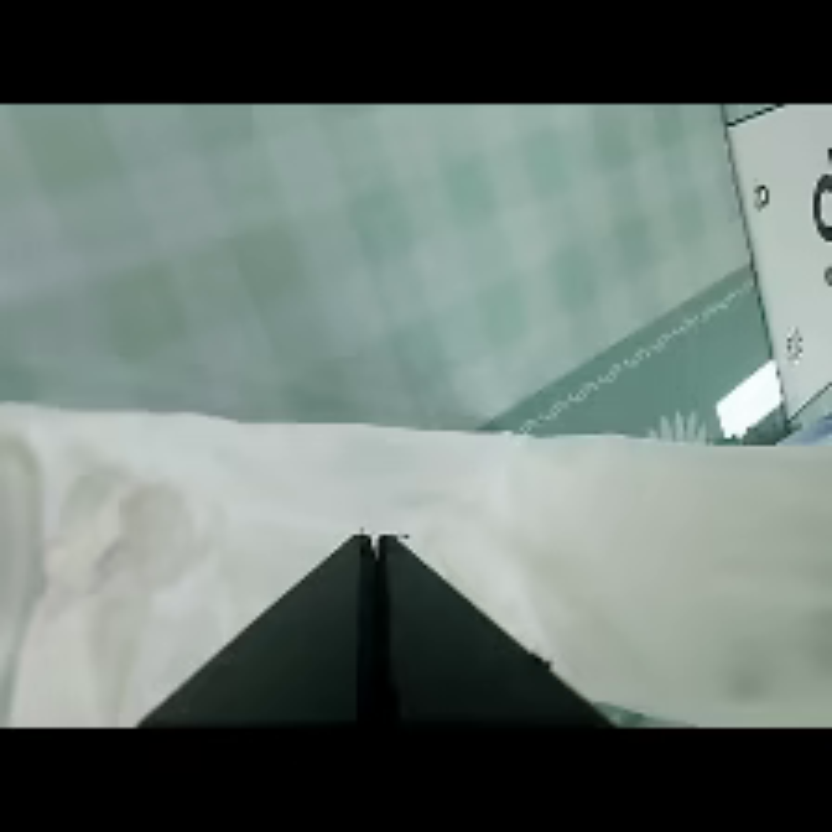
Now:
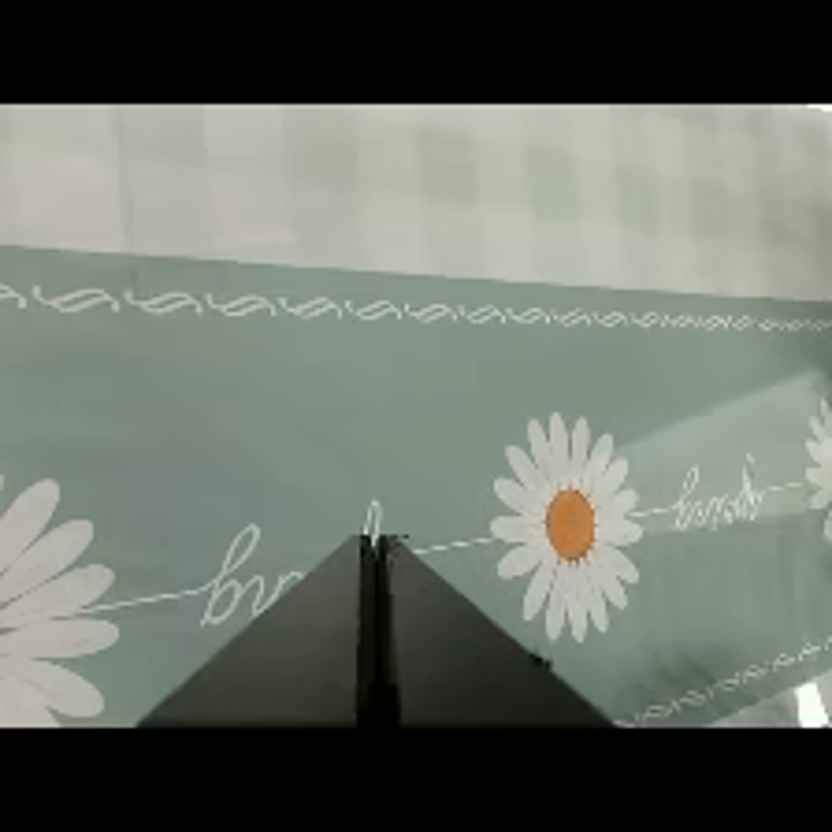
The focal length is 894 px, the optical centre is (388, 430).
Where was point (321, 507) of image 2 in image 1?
out of view
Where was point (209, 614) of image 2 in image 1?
out of view
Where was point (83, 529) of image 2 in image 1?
out of view
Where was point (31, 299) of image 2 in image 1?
out of view
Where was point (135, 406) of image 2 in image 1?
out of view
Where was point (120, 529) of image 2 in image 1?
out of view
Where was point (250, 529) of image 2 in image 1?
out of view
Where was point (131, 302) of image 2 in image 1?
out of view
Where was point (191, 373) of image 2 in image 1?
out of view
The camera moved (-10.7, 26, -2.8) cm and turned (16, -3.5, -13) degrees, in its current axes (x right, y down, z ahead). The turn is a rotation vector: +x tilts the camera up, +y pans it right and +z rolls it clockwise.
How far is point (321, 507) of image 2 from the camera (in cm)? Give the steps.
In image 1: out of view, so can't triangulate
Depth by eye ≈ 38.6 cm
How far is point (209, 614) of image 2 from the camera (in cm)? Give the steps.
In image 1: out of view, so can't triangulate
Depth by eye ≈ 35.0 cm
